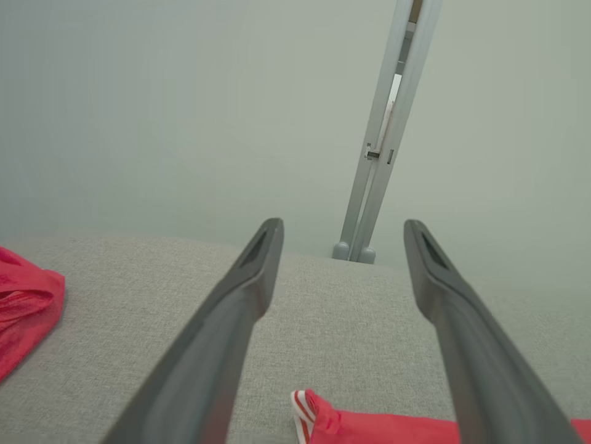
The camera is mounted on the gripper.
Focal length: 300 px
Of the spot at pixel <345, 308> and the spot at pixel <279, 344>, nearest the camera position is the spot at pixel <279, 344>.
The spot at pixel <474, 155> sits 661 mm from the camera.
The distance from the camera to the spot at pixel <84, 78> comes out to 642 mm.
